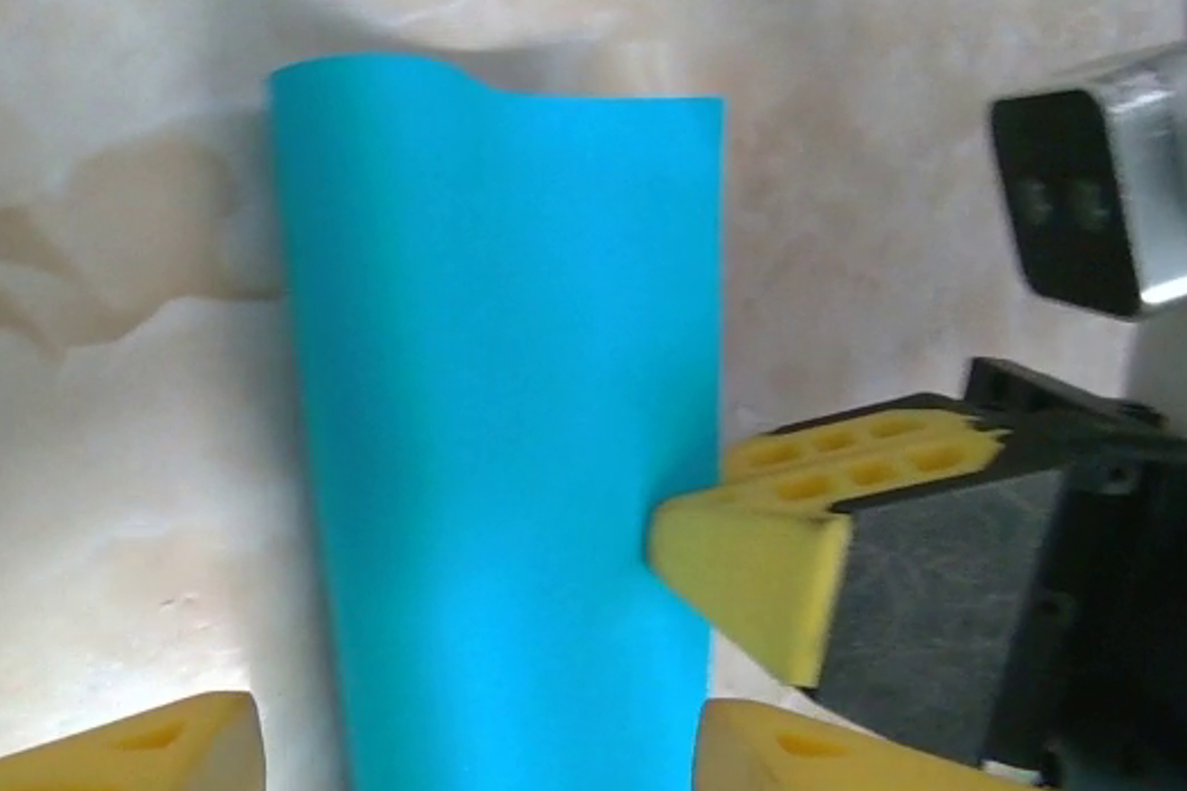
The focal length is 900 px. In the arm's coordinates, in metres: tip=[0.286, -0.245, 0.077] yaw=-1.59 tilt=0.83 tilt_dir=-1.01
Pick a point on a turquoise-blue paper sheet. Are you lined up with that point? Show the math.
Turquoise-blue paper sheet: at (503, 257)
Where the gripper would land, going straight down: (210, 619)
Gap right in the image ≈ 0.039 m
Gap up in the image ≈ 0.057 m
Image right, in the arm's axes = (cos(yaw), sin(yaw)) = (cos(-1.59), sin(-1.59)) = (-0.019, -1.000)
Image up, in the arm's axes = (-sin(yaw), cos(yaw)) = (1.000, -0.019)
Move = gap right × image right + gap up × image up = 0.039 × (-0.019, -1.000) + 0.057 × (1.000, -0.019) = (0.056, -0.040) m
New position = tip + move = (0.286, -0.245) + (0.056, -0.040) = (0.342, -0.285) m
Distance to move = √(0.056² + (-0.040)²) = 0.069 m
Lined up (within 0.02 m)? 0.069 ≥ 0.02, so no
